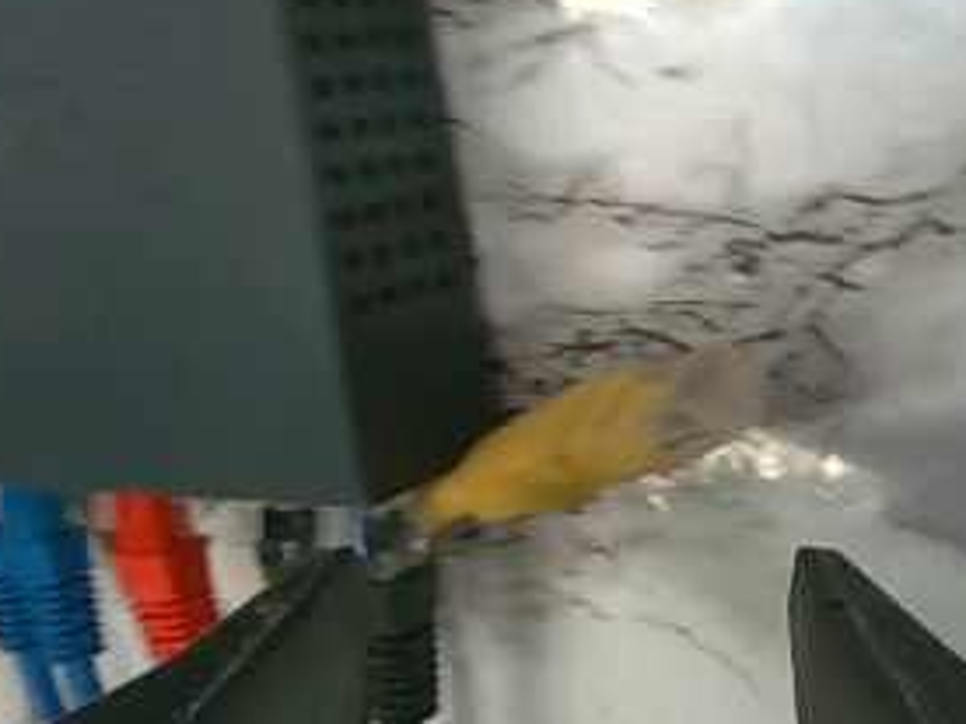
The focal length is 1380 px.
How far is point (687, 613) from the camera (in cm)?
18.0
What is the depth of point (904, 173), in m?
0.146
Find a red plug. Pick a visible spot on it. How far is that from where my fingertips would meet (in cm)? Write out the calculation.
Where the fingertips would meet: pixel (572, 588), depth ≈ 14.9 cm
Red plug: pixel (155, 547), depth ≈ 20.1 cm
Forward = object depth − fingertip depth = 20.1 − 14.9 = 5.2 cm
Right of the fingertips ≈ -6.3 cm
Down from the fingertips ≈ 0.1 cm
Distance = √(forward² + right² + down²) = √(5.2² + (-6.3)² + 0.1²) = 8.2 cm
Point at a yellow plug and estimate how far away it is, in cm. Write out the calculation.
Position in the image: (645, 417)
Edges: (421, 502), (762, 374)
Size in pixels = √((762 − 421)² + (502 − 374)²) = 364 px
Real size ≈ 4.6 cm
Distance = focal length × real size ÷ size in pixels = 1380 × 4.6 ÷ 364 = 17.4 cm
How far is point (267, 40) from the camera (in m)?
0.152
